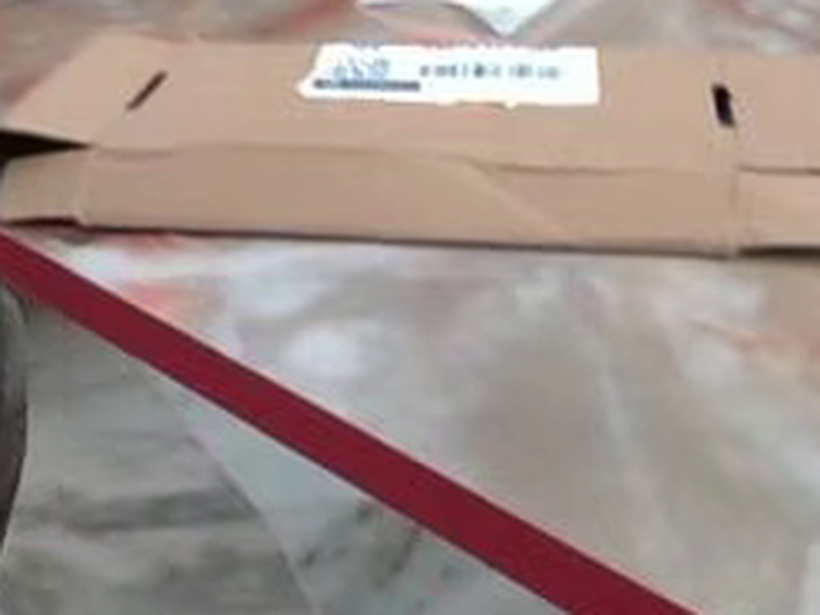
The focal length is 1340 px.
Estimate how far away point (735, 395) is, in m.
0.305
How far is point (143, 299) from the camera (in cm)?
36.7
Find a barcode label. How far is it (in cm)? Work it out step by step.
Position in the image: (441, 77)
Edges: (312, 71), (597, 79)
Span in the image = sqrt((597 - 312)^2 + (79 - 71)^2) = 285 px
Physical span ≈ 9.9 cm
Distance = focal length * physical span / span in the image = 1340 * 9.9 / 285 = 46.5 cm
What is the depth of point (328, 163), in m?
0.408
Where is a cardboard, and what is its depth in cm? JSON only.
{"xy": [196, 137], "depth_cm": 42.9}
